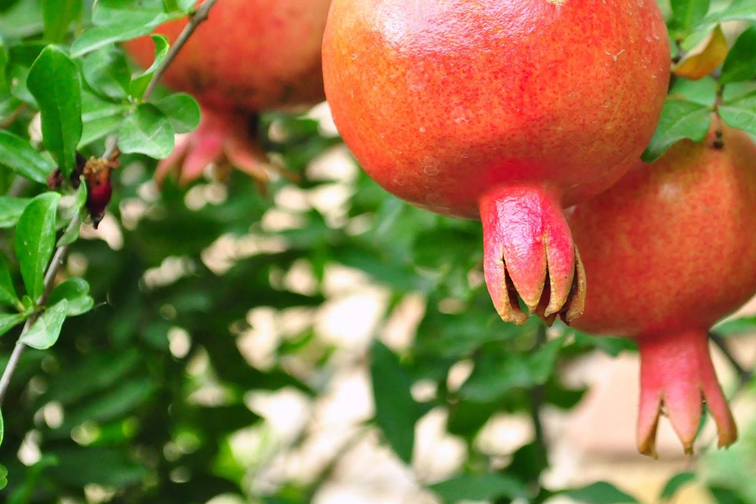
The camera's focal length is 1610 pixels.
1. What's the camera depth reading for the large pomegranate at 501,79 (centimeters)?
43.0 cm, roughly.
2. Give me the direct distance from the smaller pomegranate at 680,271 to the large pomegranate at 501,79. Give it in centimeters.
I'd say 10.1 cm.
